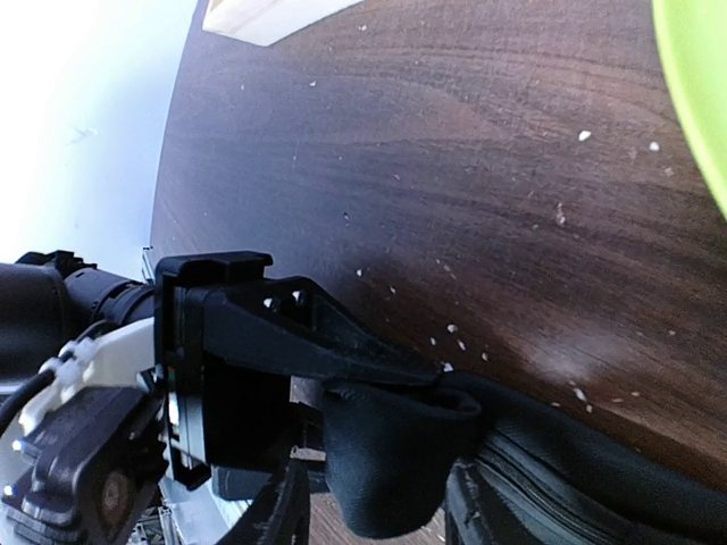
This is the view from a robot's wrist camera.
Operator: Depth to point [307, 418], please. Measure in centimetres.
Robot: 15.8 cm
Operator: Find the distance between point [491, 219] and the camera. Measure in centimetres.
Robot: 12.1 cm
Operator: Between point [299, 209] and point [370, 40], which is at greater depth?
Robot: Point [299, 209]
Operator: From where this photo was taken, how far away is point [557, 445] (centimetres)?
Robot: 9.7 cm
